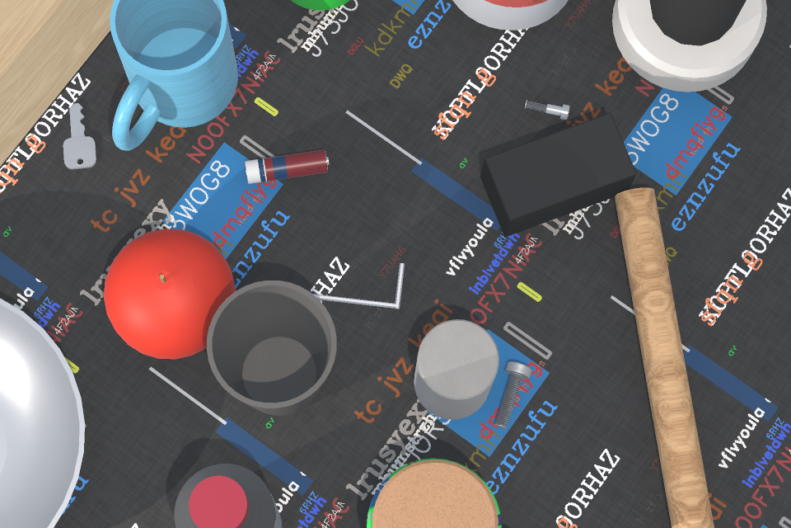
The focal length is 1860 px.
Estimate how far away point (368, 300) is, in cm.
113.5
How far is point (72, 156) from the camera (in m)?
1.152
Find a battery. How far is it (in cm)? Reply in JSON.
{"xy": [287, 167], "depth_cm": 114.1}
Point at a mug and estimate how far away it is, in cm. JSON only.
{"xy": [171, 48], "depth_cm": 116.8}
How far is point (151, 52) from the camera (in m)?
1.167
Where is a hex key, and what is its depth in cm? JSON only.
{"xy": [372, 302], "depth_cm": 113.4}
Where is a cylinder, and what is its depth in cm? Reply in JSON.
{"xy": [456, 369], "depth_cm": 104.9}
